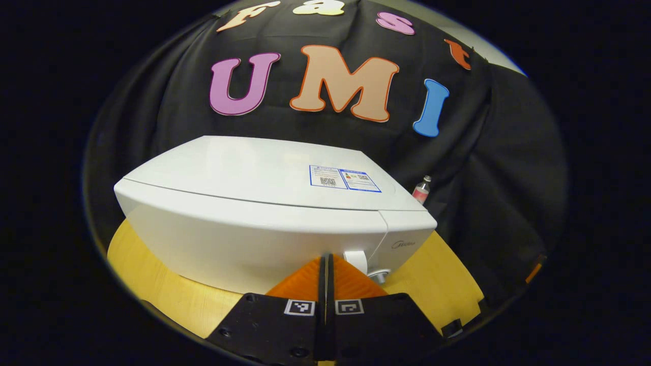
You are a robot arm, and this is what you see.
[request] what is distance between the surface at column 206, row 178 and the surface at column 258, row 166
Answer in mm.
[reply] 66 mm
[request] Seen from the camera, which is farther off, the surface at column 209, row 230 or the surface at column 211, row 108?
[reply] The surface at column 211, row 108
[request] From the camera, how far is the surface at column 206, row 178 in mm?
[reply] 134 mm
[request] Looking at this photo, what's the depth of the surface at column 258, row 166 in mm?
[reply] 182 mm
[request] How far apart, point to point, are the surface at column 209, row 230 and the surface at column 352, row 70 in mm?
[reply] 617 mm
